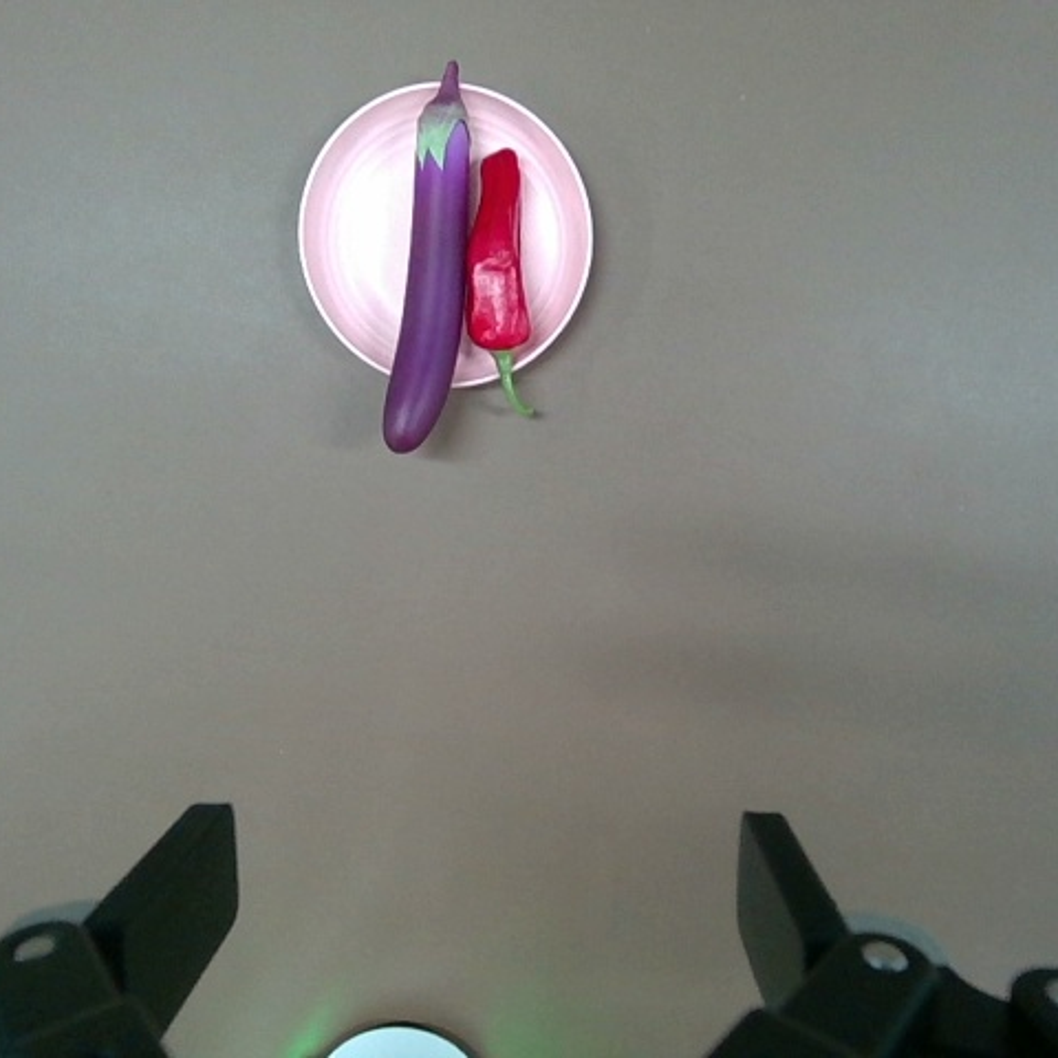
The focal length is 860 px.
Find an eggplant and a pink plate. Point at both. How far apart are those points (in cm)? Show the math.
Eggplant: pixel (430, 289), depth: about 54.6 cm
Pink plate: pixel (344, 221), depth: about 58.9 cm
Offset in the image plane: about 8.9 cm
Depth offset = 58.9 - 54.6 = 4.3 cm
Straight-line distance = sqrt(offset in the image plane^2 + depth offset^2) = sqrt(8.9^2 + 4.3^2) = 9.9 cm
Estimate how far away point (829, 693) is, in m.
0.656
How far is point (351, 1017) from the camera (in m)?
0.694
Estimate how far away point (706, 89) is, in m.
0.588
